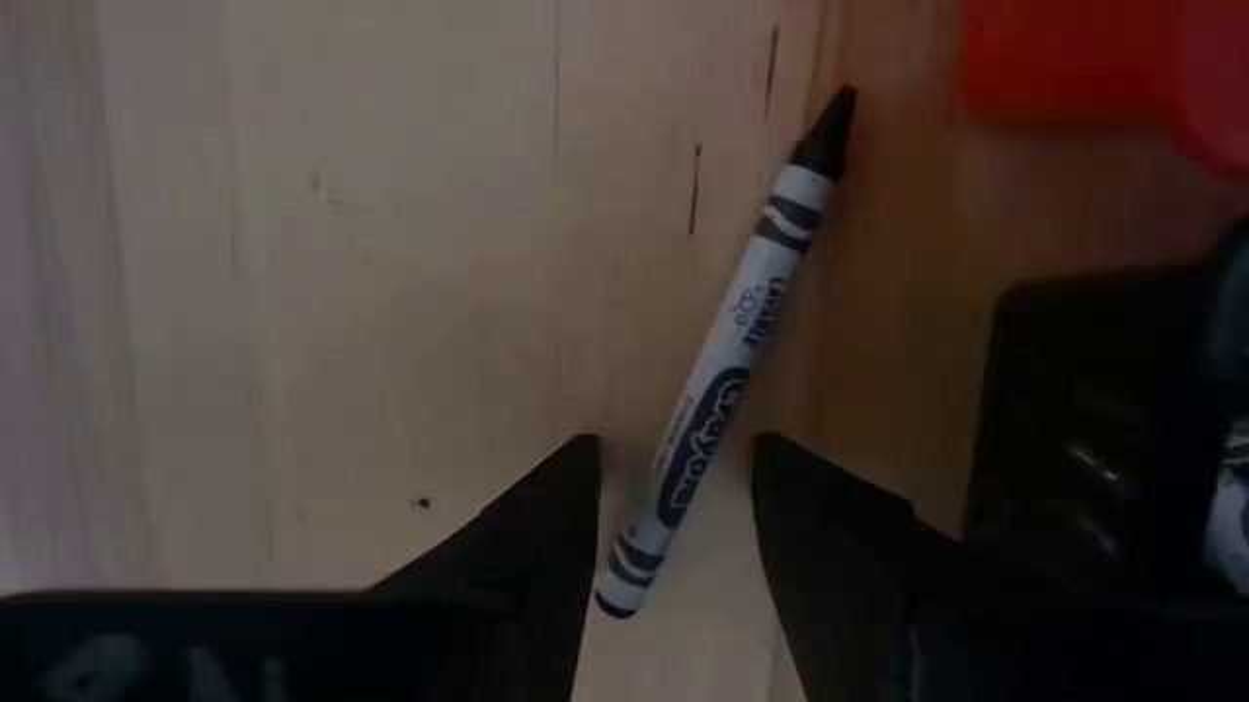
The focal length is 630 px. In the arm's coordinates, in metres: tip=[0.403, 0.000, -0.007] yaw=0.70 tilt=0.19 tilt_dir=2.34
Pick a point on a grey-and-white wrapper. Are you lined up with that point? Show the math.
Grey-and-white wrapper: pixel (742, 332)
Where the gripper would land: (687, 466)
Error right in the picture: about 0.007 m
Error up in the picture: about 0.025 m
Picture right, in the arm's axes = (cos(yaw), sin(yaw)) = (cos(0.70), sin(0.70)) = (0.765, 0.644)
Picture up, in the arm's axes = (-sin(yaw), cos(yaw)) = (-0.644, 0.765)
Move = error right * picture right + error up * picture up = 0.007 * (0.765, 0.644) + 0.025 * (-0.644, 0.765) = (-0.011, 0.024) m
Target = tip + move = (0.403, 0.000) + (-0.011, 0.024) = (0.392, 0.024) m
Length of the move = sqrt((-0.011)^2 + 0.024^2) = 0.026 m
Lined up (within 0.02 m)? 0.026 >= 0.02, so no
